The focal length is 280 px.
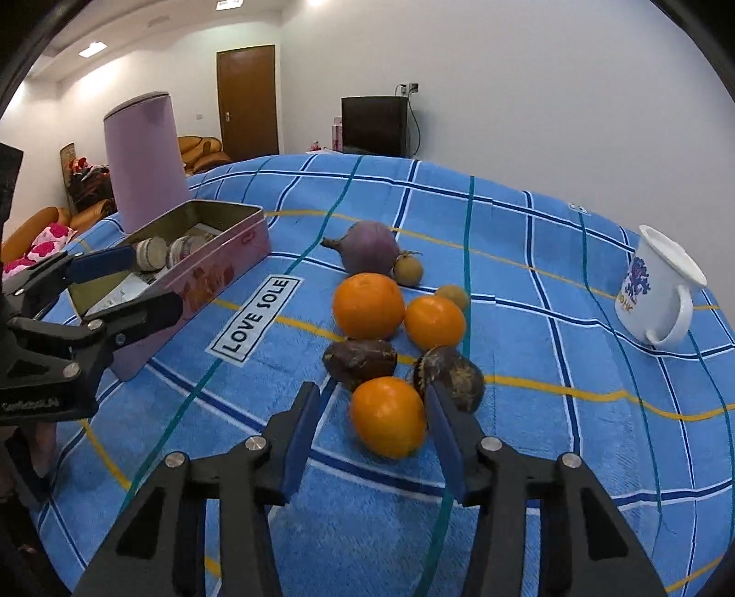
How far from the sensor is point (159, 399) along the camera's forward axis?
14.0 centimetres

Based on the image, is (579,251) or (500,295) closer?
(500,295)

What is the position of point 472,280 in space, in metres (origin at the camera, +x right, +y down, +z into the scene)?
(0.091, -0.032, 0.241)

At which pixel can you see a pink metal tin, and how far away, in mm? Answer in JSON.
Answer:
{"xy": [216, 271], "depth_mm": 210}

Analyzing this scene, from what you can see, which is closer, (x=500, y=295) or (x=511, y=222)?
(x=500, y=295)

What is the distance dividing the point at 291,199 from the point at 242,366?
24.0 cm

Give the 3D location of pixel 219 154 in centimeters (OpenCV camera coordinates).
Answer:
(-190.1, -202.7, 273.0)

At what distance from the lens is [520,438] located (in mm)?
130

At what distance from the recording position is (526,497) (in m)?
0.050

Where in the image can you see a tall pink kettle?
(145, 160)

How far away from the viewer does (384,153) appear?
64.99 inches

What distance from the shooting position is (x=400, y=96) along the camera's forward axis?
1308 millimetres

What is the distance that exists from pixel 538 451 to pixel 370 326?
12.5cm

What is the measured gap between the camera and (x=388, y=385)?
0.123 meters

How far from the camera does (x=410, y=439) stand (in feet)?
0.373

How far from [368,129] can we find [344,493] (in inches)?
82.26

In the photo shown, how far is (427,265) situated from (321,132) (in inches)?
117.51

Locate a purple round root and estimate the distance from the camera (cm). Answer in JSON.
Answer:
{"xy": [370, 248], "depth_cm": 21.2}

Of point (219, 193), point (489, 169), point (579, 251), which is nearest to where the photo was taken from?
point (579, 251)

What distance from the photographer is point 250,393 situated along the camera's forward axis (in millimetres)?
151
